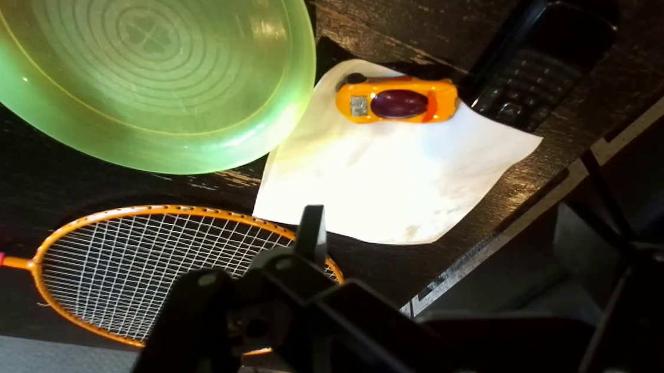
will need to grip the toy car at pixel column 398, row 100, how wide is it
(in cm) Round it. Probably around 3 cm.
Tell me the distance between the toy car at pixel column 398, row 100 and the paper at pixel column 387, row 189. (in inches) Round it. 3 in
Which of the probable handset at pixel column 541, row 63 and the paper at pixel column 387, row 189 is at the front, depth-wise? The probable handset is closer.
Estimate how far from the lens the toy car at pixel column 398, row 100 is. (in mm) Its depth is about 262 mm.
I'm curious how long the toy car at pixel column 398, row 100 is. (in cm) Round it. Roughly 7 cm.
